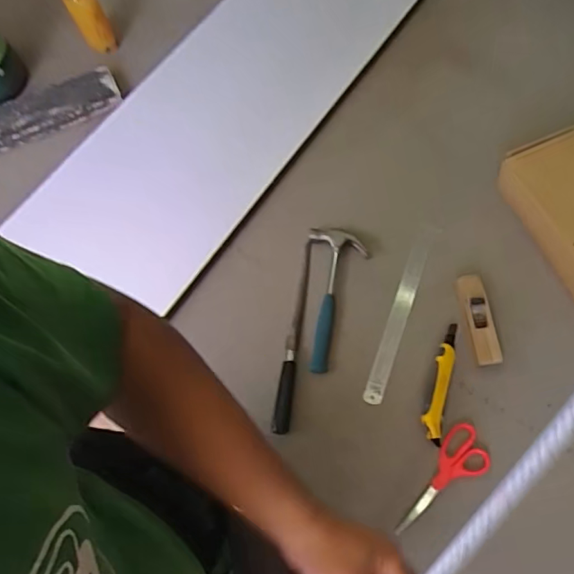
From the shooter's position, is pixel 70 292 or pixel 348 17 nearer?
pixel 70 292

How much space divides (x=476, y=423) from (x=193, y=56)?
95.4cm

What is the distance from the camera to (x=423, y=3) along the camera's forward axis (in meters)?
1.12

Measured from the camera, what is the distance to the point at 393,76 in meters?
1.05

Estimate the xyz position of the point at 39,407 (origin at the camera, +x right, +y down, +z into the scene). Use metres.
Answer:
(-0.116, 0.061, 0.256)

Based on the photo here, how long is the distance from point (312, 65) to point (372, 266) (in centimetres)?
74.8

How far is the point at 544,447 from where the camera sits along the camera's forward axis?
0.34 metres

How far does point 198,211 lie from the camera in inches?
57.89

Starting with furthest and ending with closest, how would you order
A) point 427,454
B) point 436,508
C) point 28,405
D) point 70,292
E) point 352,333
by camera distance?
point 352,333 > point 427,454 > point 436,508 > point 70,292 > point 28,405

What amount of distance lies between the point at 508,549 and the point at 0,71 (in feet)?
4.01

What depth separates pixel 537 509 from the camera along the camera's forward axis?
63.8 centimetres

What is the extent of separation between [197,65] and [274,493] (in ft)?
3.44

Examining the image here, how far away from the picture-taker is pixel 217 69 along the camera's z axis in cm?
122.6

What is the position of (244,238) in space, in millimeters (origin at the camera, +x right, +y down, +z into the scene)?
(-61, -72, 890)

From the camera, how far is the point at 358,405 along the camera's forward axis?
2.353 feet

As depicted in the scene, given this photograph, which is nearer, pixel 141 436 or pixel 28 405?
pixel 28 405

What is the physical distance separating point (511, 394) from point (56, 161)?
37.00 inches

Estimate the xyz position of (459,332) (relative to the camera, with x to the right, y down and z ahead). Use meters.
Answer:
(0.267, 0.071, 0.725)

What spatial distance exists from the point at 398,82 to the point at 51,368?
3.113 feet

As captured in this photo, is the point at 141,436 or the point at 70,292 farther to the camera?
the point at 141,436

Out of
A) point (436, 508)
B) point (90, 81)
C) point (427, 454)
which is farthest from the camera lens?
point (90, 81)

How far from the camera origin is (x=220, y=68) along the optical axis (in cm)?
123.1

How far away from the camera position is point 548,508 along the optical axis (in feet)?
2.07
